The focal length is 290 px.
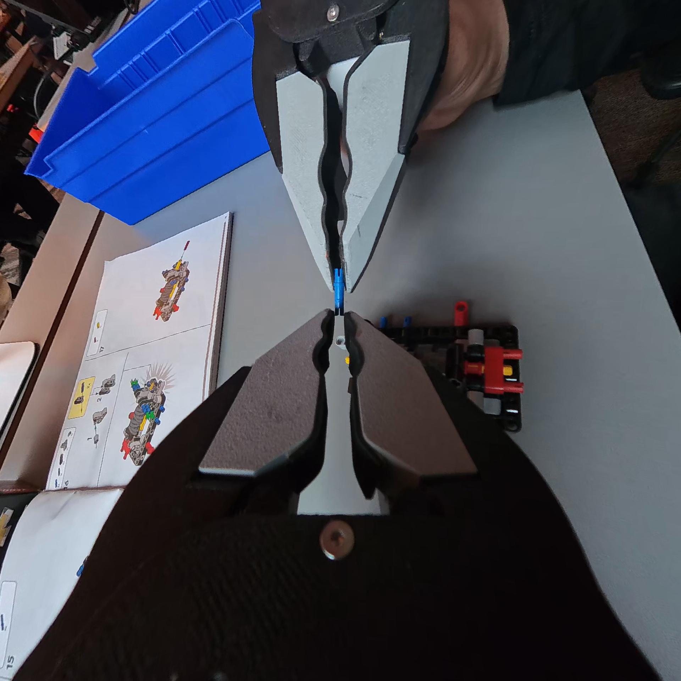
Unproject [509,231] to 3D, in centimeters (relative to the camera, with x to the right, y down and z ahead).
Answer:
(10.8, -7.0, 18.3)

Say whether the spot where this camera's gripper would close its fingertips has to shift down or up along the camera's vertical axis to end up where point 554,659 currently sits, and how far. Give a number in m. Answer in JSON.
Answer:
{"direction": "down", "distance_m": 0.058}

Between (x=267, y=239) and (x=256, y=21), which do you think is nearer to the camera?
(x=256, y=21)

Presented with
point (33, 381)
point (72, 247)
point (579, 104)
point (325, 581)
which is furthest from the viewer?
point (72, 247)

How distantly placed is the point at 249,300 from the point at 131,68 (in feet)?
1.343

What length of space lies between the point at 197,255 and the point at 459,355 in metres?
0.279

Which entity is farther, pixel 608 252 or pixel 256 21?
pixel 608 252

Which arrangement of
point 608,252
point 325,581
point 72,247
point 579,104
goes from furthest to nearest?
point 72,247, point 579,104, point 608,252, point 325,581

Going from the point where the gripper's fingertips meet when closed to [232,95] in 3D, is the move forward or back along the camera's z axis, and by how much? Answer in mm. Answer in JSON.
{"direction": "forward", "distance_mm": 112}

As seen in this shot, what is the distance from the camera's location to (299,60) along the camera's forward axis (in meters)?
0.134

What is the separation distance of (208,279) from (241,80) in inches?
7.03

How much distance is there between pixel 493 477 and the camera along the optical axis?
2.50 inches

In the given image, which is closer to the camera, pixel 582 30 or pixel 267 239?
pixel 582 30

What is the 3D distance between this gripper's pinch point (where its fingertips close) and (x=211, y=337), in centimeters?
14.7

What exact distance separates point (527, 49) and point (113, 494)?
422 millimetres

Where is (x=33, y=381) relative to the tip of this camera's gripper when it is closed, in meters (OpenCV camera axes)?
(-0.384, 0.067, 0.205)

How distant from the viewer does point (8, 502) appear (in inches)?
9.81

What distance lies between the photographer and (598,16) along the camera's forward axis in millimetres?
164

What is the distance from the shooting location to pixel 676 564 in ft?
0.368

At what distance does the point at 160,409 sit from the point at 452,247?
0.872 feet

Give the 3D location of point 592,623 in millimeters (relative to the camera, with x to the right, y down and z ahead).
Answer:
(39, 43, 44)

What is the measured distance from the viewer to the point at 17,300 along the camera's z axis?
46.1cm

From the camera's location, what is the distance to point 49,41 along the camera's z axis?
1.514 metres

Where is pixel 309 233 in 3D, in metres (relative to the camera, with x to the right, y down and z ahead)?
(-0.016, -0.055, 0.147)

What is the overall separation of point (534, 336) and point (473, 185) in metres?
0.119

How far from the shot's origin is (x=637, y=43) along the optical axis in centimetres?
18.4

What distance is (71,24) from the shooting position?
51.1 centimetres
